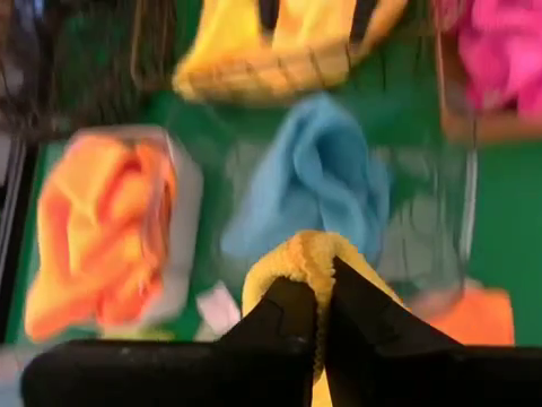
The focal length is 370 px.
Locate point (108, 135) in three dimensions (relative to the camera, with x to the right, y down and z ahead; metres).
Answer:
(-0.173, -0.073, 0.389)

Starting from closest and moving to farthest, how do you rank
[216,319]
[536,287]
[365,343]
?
[365,343]
[536,287]
[216,319]

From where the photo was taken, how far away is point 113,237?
31.7 cm

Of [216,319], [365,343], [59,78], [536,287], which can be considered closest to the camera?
[365,343]

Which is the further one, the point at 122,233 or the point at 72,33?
the point at 72,33

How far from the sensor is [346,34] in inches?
14.21

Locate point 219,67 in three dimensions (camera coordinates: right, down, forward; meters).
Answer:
(-0.053, -0.141, 0.379)

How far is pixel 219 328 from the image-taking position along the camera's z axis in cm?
38.7

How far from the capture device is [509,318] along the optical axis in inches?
12.16

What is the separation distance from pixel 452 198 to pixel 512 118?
3.49 inches

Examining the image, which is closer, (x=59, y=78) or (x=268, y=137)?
(x=268, y=137)

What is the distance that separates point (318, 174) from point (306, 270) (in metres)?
0.212

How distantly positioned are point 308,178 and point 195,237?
0.185 m

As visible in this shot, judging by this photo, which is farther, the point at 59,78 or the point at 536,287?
the point at 59,78

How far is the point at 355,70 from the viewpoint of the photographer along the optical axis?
0.417 metres

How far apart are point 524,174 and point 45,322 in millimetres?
469

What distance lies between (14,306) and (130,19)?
42.6cm

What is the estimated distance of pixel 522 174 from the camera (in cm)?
34.3

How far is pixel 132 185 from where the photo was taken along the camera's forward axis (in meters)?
0.327

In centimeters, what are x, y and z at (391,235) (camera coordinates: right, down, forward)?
(11.9, 3.2, 36.3)

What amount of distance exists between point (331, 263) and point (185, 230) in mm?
323

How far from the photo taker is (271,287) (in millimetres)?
80

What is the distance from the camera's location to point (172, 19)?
434 mm
